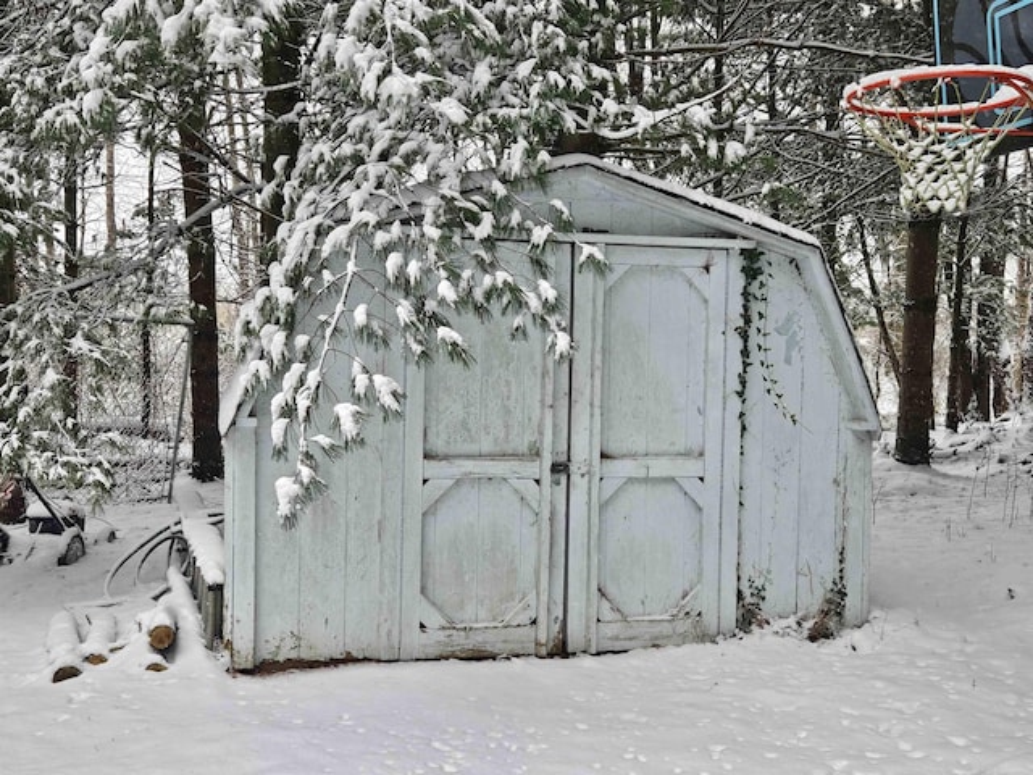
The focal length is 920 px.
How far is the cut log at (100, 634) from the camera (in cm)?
530.5
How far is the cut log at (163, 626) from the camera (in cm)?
510.5
